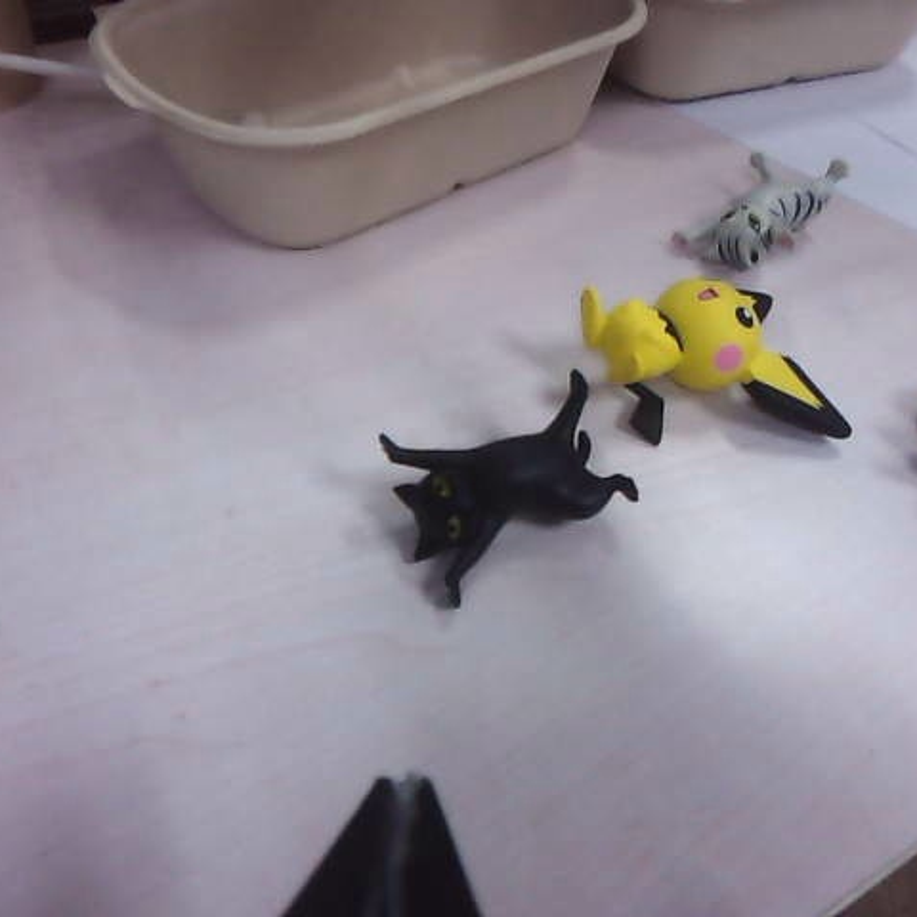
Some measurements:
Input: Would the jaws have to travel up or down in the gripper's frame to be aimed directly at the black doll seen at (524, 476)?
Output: down
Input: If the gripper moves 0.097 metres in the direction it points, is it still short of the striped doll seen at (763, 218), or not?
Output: yes
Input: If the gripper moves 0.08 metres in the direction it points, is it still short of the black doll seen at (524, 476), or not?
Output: yes
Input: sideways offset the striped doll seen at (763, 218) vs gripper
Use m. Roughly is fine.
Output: right 0.10
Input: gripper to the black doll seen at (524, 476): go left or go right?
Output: right
